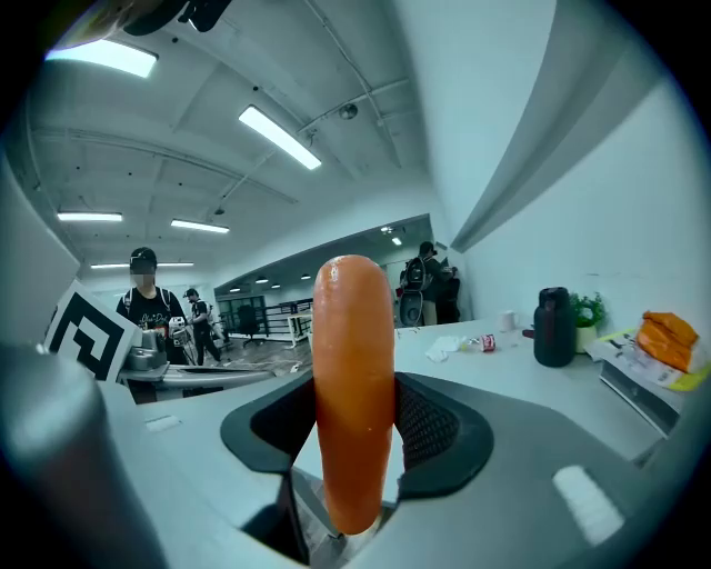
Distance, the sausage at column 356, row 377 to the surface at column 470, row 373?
0.54 metres
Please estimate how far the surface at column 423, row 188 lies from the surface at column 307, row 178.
2.02 metres
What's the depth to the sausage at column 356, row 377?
0.08 metres
